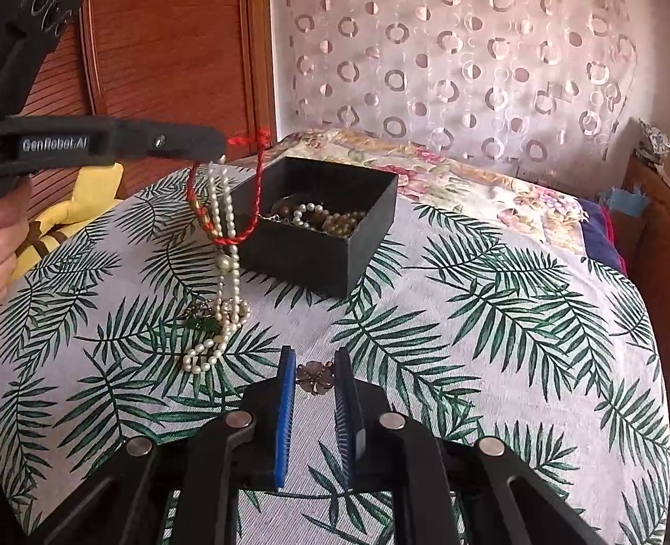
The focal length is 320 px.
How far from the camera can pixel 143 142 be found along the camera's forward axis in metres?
0.117

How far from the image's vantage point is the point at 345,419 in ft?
0.270

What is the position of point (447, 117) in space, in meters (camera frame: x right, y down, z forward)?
(0.724, -0.977, 1.798)

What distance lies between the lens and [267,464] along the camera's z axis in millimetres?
67

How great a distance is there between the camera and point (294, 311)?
0.241m

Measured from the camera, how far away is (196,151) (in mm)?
148

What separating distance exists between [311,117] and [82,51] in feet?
5.948

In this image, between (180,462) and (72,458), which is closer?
(180,462)

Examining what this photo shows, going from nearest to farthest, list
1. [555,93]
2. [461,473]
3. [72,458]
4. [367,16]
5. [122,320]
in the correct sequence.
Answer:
[461,473] < [72,458] < [122,320] < [555,93] < [367,16]

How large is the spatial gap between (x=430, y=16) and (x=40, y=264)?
84.07 inches

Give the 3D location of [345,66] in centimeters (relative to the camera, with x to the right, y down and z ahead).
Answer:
(9.0, -137.5, 185.1)

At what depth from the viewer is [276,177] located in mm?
334

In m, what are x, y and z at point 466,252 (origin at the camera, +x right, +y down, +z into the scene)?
(0.130, -0.020, 0.302)

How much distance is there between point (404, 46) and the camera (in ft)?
5.308

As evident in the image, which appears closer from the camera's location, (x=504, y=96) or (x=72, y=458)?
(x=72, y=458)

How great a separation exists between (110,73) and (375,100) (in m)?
1.681

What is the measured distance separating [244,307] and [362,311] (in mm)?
90

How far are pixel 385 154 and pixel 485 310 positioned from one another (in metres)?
1.227

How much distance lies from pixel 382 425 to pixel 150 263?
294mm

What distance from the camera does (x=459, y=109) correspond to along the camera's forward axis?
5.683 feet

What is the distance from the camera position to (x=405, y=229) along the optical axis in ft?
1.084

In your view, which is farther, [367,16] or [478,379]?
[367,16]

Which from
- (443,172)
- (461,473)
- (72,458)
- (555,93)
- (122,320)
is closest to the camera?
(461,473)
